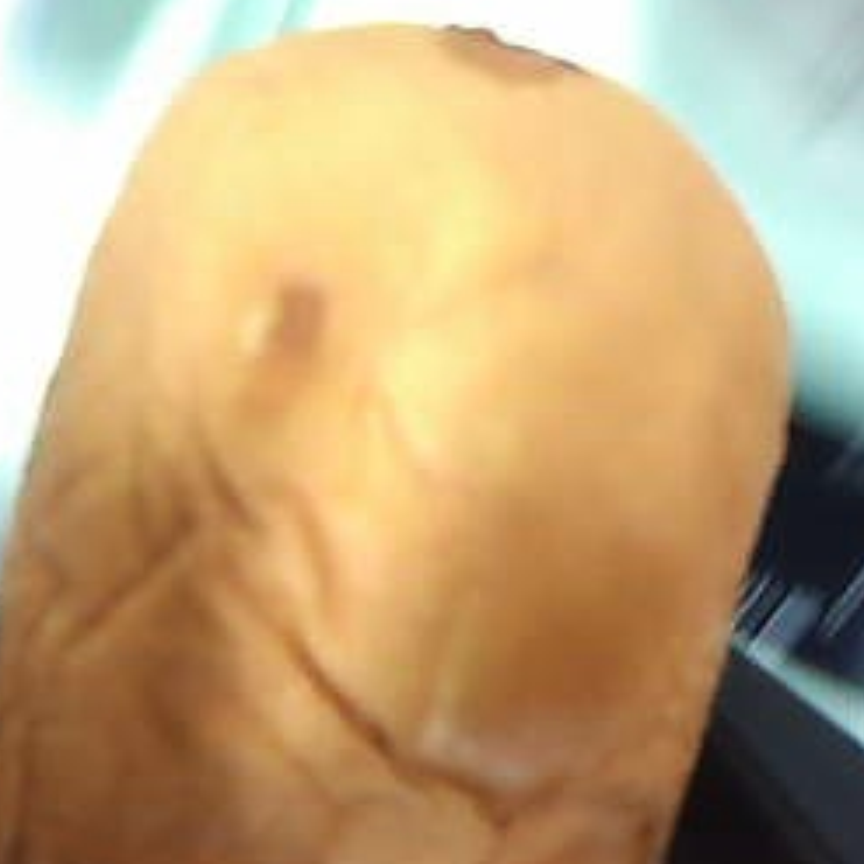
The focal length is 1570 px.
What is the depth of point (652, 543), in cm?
8.3
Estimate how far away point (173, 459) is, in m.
0.08
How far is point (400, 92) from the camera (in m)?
0.09
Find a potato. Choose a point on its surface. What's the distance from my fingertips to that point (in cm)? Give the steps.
Where the fingertips would meet: at (324, 647), depth ~ 12.3 cm
Potato: at (404, 463), depth ~ 8.0 cm
Ahead = object depth - fingertip depth = 8.0 - 12.3 = -4.3 cm
Right of the fingertips ~ 0.4 cm
Down from the fingertips ~ -2.0 cm
Total distance = sqrt(ahead**2 + right**2 + down**2) = sqrt((-4.3)**2 + 0.4**2 + (-2.0)**2) = 4.8 cm
